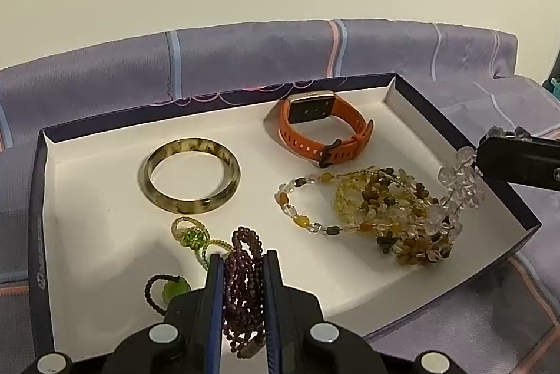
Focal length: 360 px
Prompt: For the tray @ (99, 240), the stationary target, which direction must the orange watch be moved horizontally in the image?
Response: left

Prompt: When the tray @ (99, 240) is moved to the orange watch, is the motion up or down in the image?
Response: up

Prompt: is the orange watch too wide for a gripper opening of 160 mm? Answer yes or no.
Response: no

